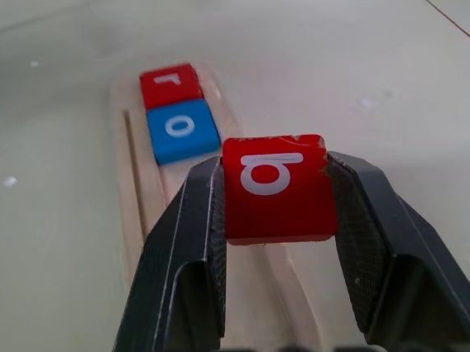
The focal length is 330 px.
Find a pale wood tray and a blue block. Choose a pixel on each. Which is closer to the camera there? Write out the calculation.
Pale wood tray: at (270, 312), depth ≈ 11.7 cm
Blue block: at (183, 132), depth ≈ 16.2 cm
Compare the depths: 11.7 < 16.2
Closer: pale wood tray
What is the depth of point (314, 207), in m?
0.089
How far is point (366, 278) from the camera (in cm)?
6.7
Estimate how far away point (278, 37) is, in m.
0.224
